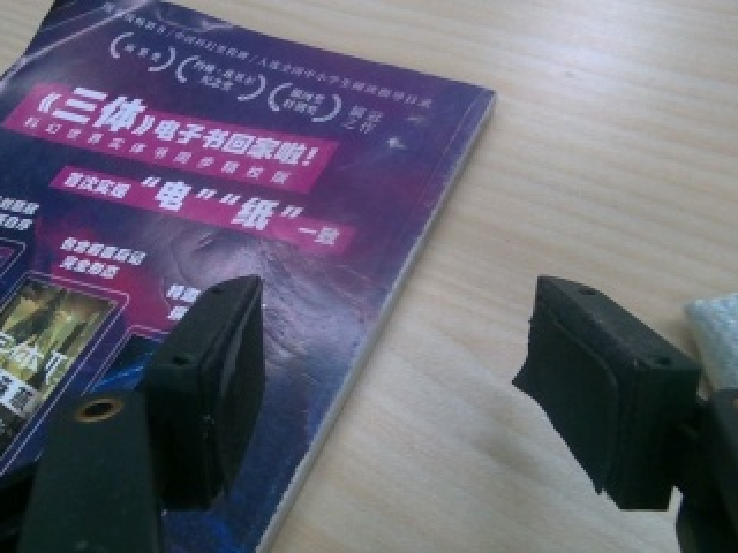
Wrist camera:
- closer one? the surface at (220, 302) / the cover at pixel (151, 183)
- the surface at (220, 302)
- Give the 3D distance separating the surface at (517, 217) and the cover at pixel (151, 183). Use millimetres. Roughly is fine.
- about 125 millimeters
- What distance is there between the surface at (139, 296) and the surface at (259, 137)? Use millimetres. Roughly is fine.
- about 70 millimeters
- i need the depth for the surface at (280, 226)
Use millimetres. Roughly is fine.
- about 160 millimeters
- What's the camera depth reading for the surface at (259, 137)? Use millimetres. Roughly is fine.
- about 178 millimeters
- Where along the depth axis is the surface at (725, 127), counting from the camera? Use millimetres. Roughly is fine.
- about 171 millimeters
- Which is the closer of the two, the surface at (612, 40) or the surface at (139, 296)?
- the surface at (139, 296)
- The surface at (517, 217) — depth? Use millimetres. Roughly is fine.
- about 162 millimeters
